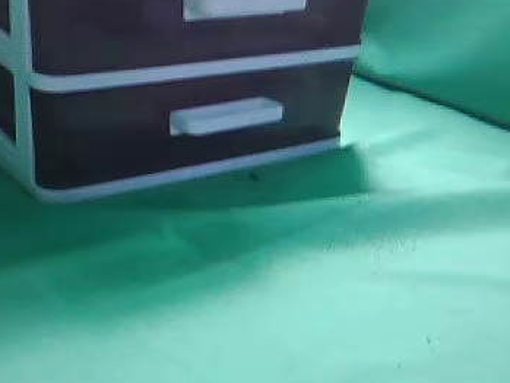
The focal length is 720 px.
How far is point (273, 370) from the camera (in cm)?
42.3
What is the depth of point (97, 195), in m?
0.595
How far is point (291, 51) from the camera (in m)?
0.633
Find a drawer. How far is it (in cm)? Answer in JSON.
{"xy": [100, 136], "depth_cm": 57.3}
